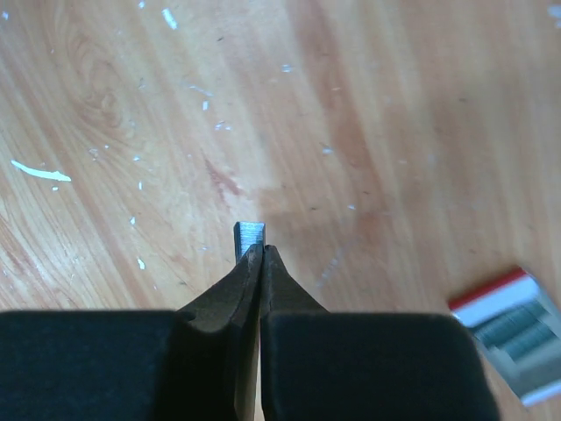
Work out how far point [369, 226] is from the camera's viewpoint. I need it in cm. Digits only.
16.5

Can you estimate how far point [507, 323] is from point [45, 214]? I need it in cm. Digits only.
25.2

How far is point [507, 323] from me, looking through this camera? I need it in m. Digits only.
0.169

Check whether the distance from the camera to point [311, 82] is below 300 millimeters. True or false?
true

